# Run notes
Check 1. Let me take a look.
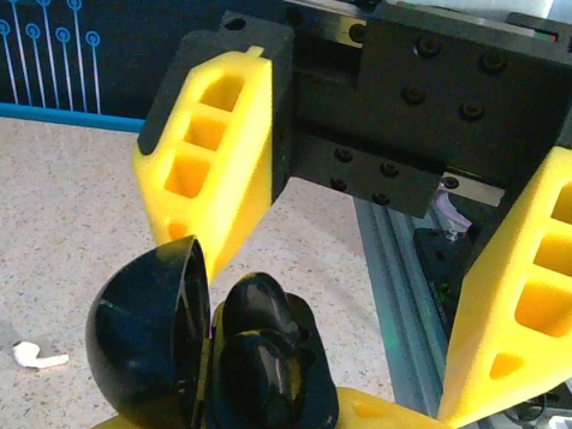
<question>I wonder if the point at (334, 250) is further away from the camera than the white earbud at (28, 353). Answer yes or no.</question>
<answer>yes</answer>
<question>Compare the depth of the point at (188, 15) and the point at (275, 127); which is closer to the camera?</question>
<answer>the point at (275, 127)</answer>
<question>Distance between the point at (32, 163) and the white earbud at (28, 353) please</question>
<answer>274 mm</answer>
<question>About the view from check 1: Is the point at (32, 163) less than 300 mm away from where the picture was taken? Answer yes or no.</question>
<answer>no</answer>
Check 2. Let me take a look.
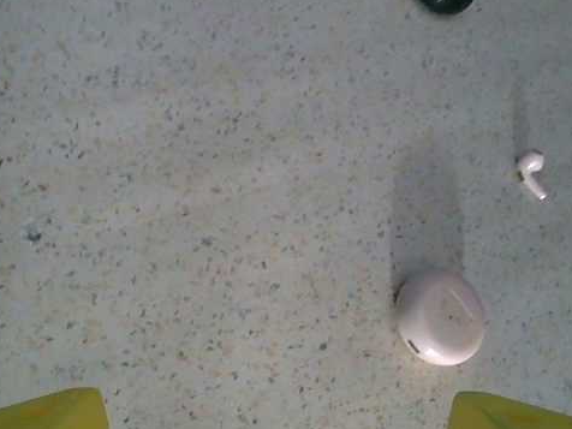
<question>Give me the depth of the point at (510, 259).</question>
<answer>290 mm</answer>
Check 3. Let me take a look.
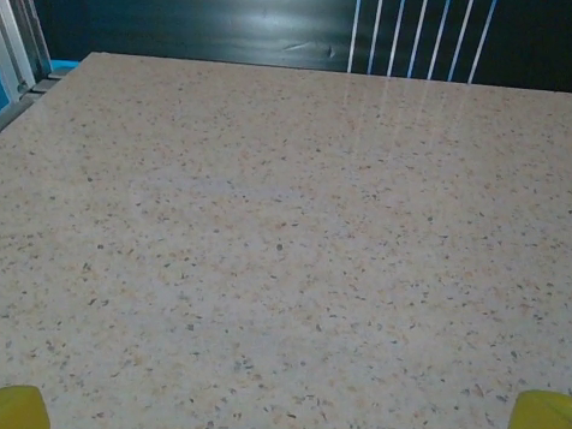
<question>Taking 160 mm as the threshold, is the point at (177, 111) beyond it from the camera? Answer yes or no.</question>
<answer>yes</answer>
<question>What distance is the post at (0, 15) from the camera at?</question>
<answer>429 mm</answer>
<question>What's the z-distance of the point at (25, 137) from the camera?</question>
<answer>342 mm</answer>
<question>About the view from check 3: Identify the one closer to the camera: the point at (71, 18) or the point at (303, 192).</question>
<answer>the point at (303, 192)</answer>
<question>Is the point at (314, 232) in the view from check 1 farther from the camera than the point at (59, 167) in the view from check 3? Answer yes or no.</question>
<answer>yes</answer>
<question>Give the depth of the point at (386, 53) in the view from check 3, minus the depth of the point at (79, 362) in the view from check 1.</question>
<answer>152 mm</answer>
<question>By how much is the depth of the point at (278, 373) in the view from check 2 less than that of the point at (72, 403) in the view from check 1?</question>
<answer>55 mm</answer>
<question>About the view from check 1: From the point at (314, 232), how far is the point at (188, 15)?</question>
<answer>313 mm</answer>
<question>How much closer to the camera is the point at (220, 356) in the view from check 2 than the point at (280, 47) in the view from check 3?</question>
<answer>248 mm</answer>
